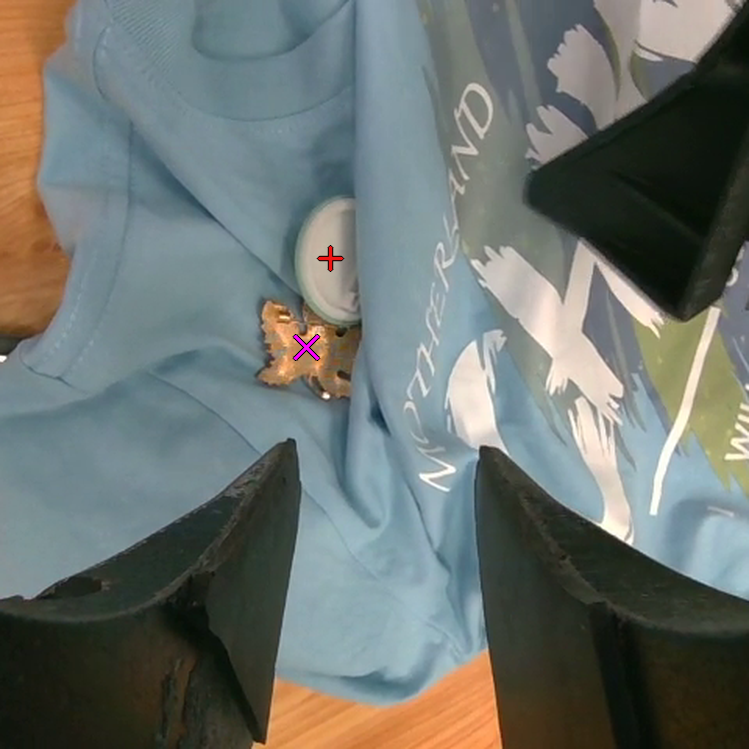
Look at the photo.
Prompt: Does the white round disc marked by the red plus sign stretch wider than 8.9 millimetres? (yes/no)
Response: yes

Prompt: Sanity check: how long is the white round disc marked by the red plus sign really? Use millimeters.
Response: about 39 millimetres

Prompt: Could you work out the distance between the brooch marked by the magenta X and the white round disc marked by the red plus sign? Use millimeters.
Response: about 34 millimetres

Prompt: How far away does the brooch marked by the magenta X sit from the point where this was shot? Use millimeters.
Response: about 235 millimetres

